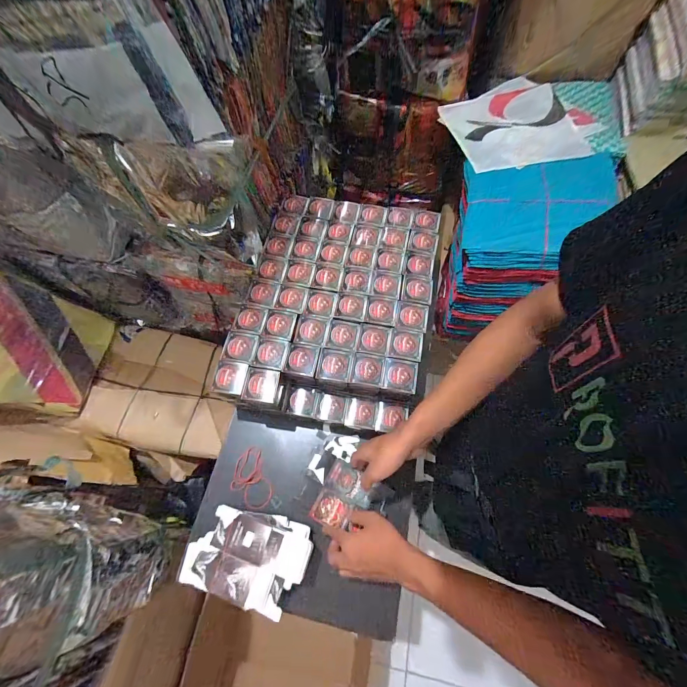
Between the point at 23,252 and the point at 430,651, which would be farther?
the point at 430,651

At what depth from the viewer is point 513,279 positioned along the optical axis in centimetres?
79.0

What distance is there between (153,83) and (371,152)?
0.864 meters

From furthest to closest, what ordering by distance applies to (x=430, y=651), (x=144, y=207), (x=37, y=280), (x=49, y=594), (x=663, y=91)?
(x=430, y=651), (x=37, y=280), (x=663, y=91), (x=144, y=207), (x=49, y=594)

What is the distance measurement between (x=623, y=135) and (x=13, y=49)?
1.330 metres

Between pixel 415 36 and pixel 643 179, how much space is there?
0.749 meters

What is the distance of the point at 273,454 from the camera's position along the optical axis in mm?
640

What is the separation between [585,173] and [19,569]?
136.0cm

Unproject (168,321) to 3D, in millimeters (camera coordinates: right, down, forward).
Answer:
(-659, -85, 1171)

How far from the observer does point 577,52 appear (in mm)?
913

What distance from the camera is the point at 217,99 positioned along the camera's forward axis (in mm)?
603

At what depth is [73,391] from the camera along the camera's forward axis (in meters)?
1.040

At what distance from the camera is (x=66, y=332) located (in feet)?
3.411

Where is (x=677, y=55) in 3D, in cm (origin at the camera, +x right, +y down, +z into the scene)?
(82.5, -71.1, 76.9)

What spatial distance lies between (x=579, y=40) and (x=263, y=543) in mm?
1493

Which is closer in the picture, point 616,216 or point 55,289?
point 616,216

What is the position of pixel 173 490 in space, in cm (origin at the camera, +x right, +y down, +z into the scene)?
(-57.8, 49.7, 105.7)

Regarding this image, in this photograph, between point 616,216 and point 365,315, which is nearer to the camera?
point 616,216

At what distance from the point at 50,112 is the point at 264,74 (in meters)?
0.501

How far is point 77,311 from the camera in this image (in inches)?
42.38

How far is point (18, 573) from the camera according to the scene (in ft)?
1.191

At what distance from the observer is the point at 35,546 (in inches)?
15.39

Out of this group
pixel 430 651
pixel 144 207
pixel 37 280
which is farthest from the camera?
pixel 430 651
